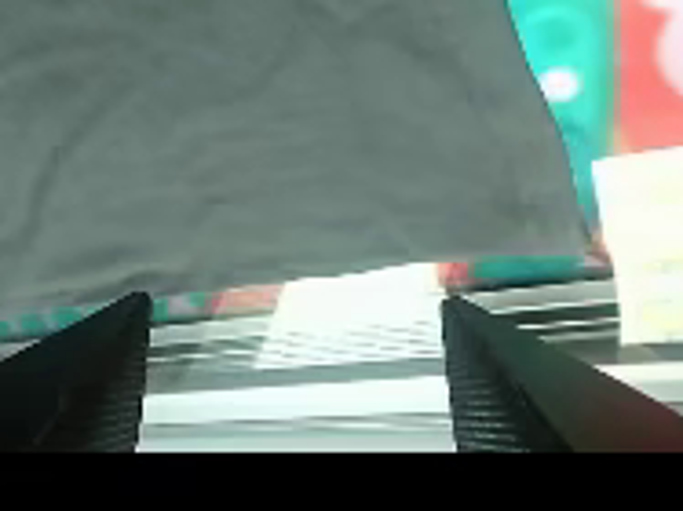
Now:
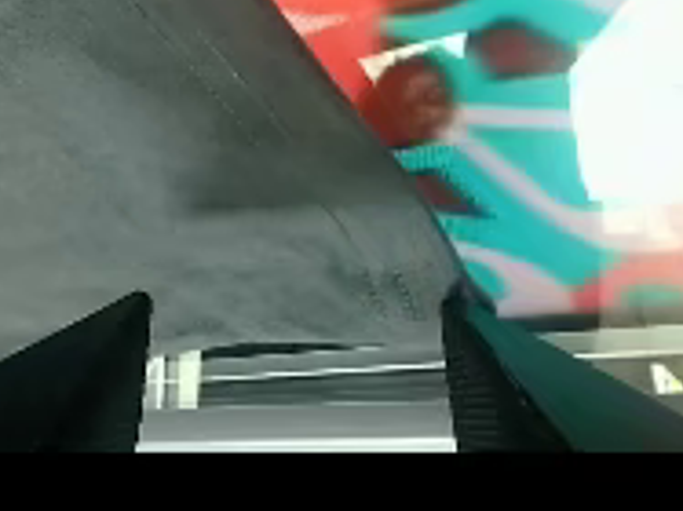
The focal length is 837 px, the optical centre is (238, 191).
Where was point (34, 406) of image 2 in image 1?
on the gripper
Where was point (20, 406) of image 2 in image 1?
on the gripper
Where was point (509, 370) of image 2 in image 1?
on the gripper
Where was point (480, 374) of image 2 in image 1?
on the gripper
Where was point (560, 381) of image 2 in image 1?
on the gripper
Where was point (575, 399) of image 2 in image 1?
on the gripper
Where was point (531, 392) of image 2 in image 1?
on the gripper
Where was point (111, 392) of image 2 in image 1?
on the gripper
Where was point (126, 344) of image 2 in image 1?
on the gripper
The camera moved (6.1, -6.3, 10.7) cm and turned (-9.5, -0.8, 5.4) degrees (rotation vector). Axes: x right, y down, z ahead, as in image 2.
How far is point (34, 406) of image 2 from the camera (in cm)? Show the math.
Match in image 1: it moves with the camera, so can't triangulate
Estimated depth ≈ 11.8 cm
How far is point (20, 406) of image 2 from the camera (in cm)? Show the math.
Match in image 1: it moves with the camera, so can't triangulate
Estimated depth ≈ 11.5 cm
